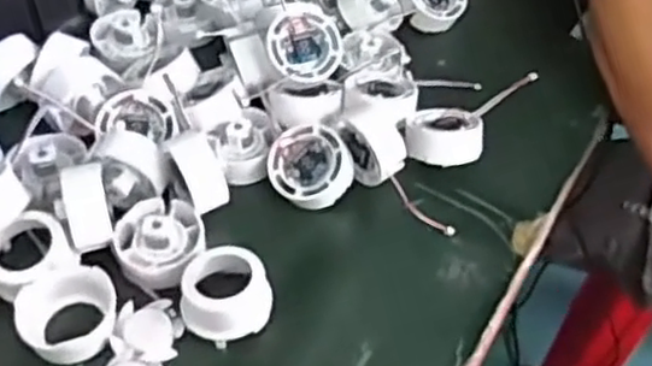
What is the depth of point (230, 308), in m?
0.469
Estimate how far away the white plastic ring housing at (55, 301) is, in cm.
46.4
